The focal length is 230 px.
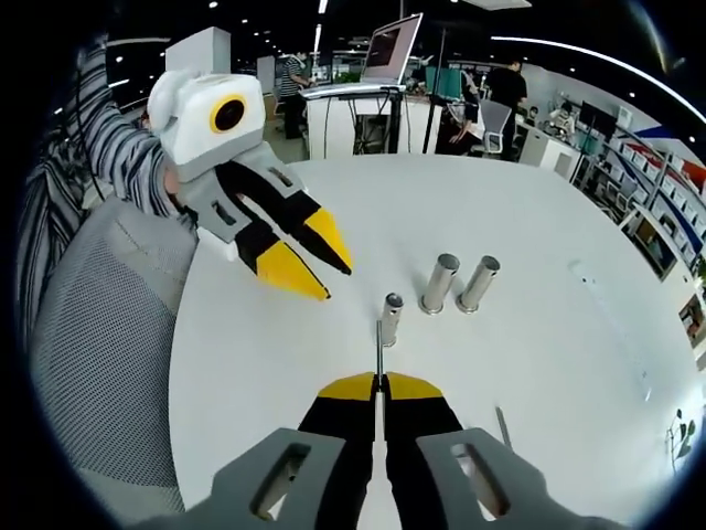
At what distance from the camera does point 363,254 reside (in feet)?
0.923

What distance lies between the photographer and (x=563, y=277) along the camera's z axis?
271mm

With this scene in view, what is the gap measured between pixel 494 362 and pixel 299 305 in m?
0.202

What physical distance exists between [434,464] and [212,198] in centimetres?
17.7

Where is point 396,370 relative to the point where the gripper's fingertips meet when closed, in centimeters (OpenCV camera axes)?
(2.1, 2.4, 6.0)

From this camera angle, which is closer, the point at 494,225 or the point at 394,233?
the point at 394,233

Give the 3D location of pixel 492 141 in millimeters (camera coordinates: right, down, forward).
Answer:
(1357, -1391, 1993)

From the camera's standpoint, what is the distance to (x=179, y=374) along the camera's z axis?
0.157 metres

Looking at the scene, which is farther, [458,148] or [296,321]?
[458,148]

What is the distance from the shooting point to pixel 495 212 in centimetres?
37.6

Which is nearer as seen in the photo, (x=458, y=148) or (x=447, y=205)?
(x=447, y=205)

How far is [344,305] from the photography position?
0.231 metres

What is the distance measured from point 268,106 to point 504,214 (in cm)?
475.2

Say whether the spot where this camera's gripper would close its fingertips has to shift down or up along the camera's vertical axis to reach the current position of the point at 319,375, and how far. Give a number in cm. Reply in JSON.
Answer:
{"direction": "down", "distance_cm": 2.7}

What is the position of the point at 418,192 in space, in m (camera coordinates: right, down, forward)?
(0.092, -0.140, 0.399)

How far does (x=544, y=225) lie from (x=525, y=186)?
0.206 meters

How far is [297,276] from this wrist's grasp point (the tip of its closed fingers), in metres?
0.074

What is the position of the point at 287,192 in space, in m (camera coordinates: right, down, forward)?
(-0.057, -0.055, 0.154)

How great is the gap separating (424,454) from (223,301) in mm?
248

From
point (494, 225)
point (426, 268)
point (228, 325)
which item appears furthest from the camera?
point (494, 225)

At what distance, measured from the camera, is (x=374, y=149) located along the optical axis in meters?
2.490

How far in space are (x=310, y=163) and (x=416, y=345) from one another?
446mm

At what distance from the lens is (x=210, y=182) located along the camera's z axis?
129 millimetres

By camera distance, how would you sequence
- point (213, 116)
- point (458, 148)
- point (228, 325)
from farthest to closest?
point (458, 148) > point (228, 325) > point (213, 116)

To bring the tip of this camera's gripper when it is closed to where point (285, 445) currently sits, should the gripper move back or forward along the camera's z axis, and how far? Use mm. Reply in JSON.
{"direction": "back", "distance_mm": 76}

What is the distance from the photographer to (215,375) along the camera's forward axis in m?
0.166

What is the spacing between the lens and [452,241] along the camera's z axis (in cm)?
30.8
